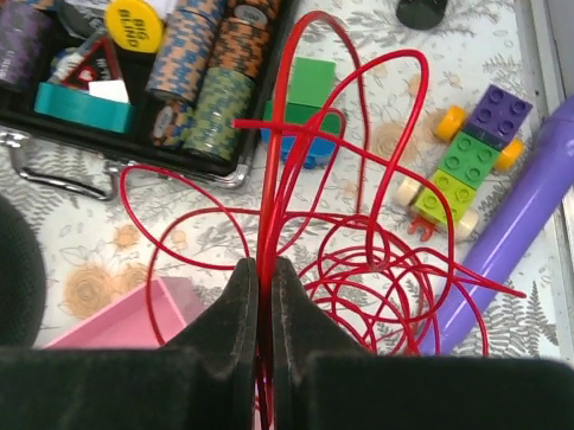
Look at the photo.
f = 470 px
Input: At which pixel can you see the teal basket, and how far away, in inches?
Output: Not visible.
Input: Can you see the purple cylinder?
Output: Yes.
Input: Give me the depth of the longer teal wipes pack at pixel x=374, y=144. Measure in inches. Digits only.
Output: Longer teal wipes pack not found.
